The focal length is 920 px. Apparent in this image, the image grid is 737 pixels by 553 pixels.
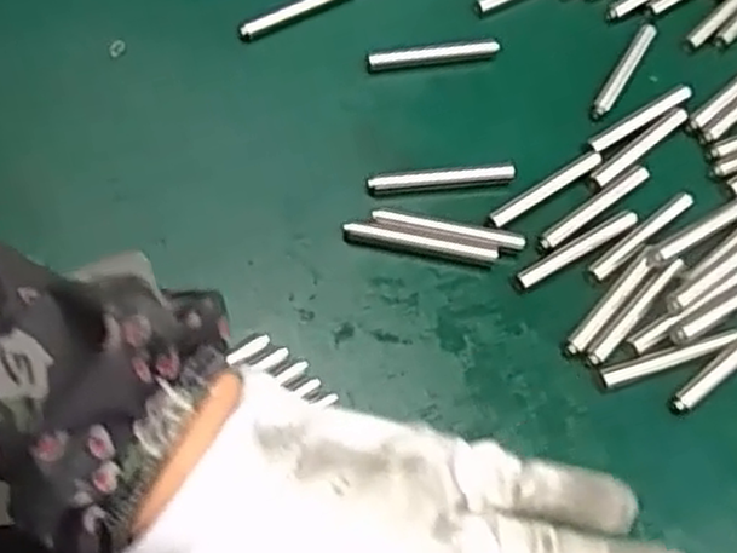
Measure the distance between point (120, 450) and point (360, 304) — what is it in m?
0.128

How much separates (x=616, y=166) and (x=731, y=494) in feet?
0.444

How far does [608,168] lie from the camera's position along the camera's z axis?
1.245 ft

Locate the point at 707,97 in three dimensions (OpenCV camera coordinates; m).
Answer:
(0.148, -0.078, 0.407)

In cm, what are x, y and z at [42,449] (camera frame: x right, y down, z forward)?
(-8.1, 4.3, 22.6)

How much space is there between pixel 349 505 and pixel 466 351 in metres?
0.100

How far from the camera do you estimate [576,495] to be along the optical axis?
0.291 m

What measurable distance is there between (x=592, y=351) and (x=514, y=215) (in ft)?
0.205

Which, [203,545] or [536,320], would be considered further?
[536,320]

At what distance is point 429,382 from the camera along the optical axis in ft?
1.076

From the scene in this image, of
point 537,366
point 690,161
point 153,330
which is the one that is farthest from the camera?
point 690,161

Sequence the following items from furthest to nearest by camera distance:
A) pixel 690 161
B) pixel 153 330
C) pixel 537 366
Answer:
pixel 690 161 → pixel 537 366 → pixel 153 330

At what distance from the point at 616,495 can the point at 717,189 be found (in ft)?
0.494

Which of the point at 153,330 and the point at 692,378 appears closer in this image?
the point at 153,330

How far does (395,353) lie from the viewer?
33.3cm

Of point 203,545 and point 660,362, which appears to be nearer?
point 203,545

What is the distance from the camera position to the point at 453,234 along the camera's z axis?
35.7 cm

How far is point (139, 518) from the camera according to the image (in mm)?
236

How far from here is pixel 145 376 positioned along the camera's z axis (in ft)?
0.761

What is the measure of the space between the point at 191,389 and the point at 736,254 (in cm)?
22.5

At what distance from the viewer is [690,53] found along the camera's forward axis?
0.424 m

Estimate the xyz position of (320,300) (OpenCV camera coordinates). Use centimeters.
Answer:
(-1.8, 0.9, 34.1)

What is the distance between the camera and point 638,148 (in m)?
0.388
